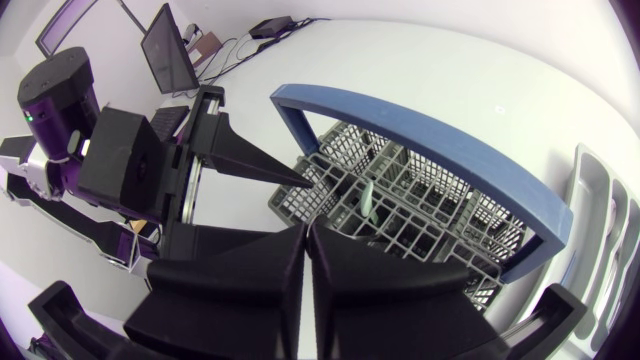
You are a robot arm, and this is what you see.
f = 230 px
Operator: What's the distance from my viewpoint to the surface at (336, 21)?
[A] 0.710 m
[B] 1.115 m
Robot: [A]
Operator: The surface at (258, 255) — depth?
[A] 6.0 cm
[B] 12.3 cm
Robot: [A]
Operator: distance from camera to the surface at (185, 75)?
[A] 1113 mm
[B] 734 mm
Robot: [B]
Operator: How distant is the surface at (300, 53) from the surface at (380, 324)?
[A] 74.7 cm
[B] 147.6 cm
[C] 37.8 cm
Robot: [A]
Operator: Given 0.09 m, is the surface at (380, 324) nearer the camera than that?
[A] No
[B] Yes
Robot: [B]
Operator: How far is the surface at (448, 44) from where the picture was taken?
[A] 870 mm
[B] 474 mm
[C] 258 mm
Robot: [B]
